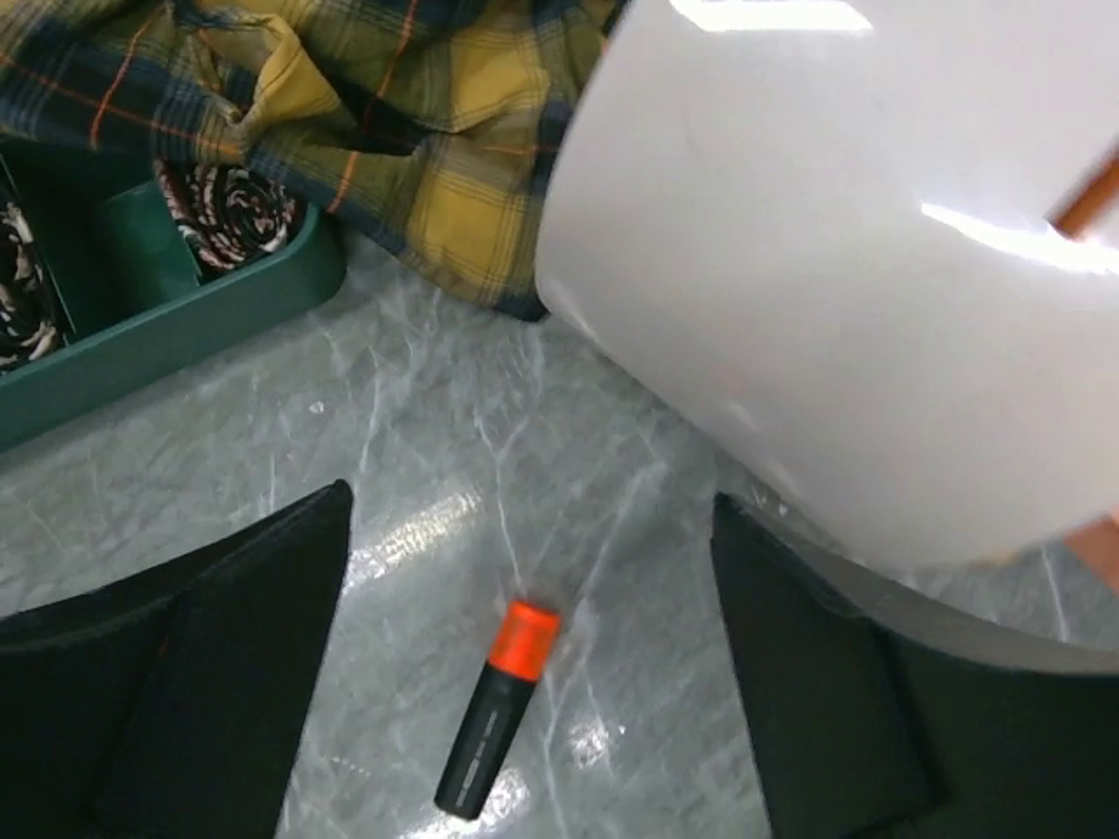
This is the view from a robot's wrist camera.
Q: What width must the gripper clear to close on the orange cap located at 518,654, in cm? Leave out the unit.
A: 2.6
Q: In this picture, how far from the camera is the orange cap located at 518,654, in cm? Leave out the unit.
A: 33.6
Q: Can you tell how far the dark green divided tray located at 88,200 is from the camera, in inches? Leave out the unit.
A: 14.5
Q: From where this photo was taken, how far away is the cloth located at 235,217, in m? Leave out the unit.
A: 0.340
